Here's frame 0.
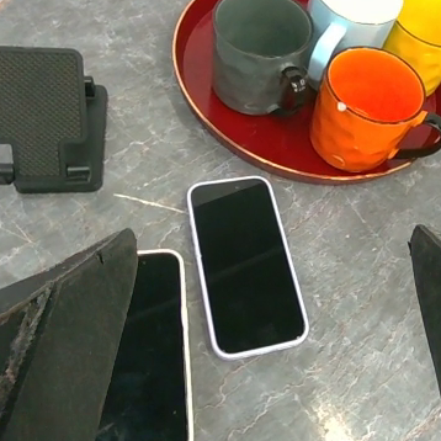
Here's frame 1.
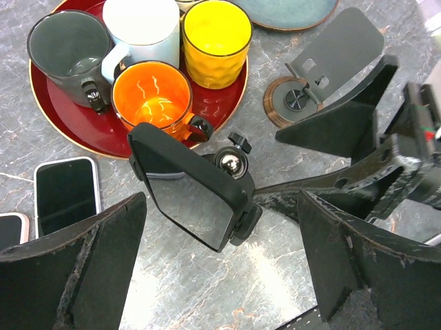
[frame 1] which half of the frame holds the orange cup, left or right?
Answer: Left.
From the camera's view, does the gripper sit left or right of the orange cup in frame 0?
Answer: Left.
